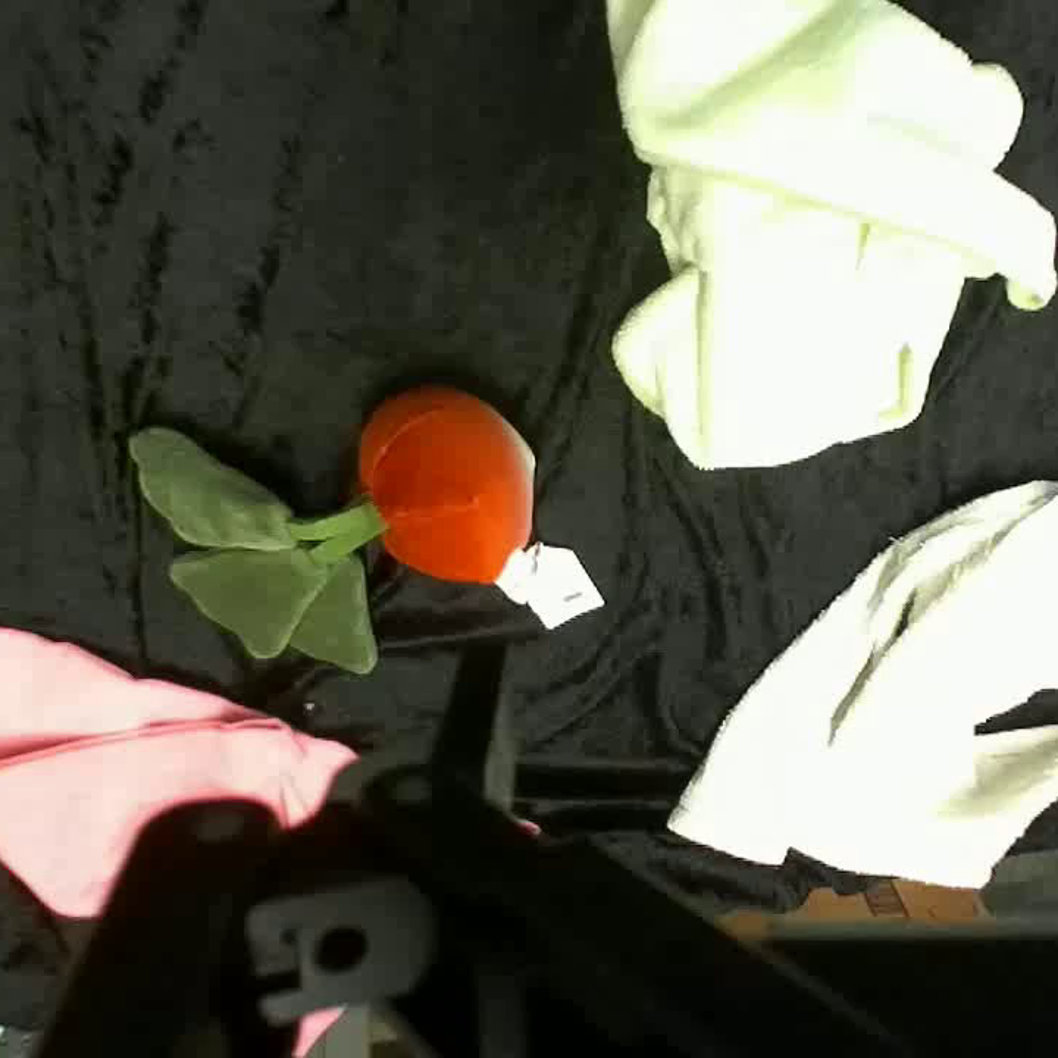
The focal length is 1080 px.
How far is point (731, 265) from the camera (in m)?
0.420
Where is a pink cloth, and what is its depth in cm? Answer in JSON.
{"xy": [83, 742], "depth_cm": 54.3}
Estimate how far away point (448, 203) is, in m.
0.444
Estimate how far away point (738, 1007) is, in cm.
7.6
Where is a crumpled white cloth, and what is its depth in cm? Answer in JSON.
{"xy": [935, 691], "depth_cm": 58.3}
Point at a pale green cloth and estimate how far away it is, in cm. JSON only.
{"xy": [803, 250], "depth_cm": 42.5}
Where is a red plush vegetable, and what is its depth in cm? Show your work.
Position in the image: (450, 485)
Endpoints: (445, 387), (445, 581)
Apparent size = 581 - 387 = 194 px
Actual size ≈ 8.2 cm
Depth = focal length · actual size / apparent size = 1080 · 8.2 / 194 = 45.6 cm
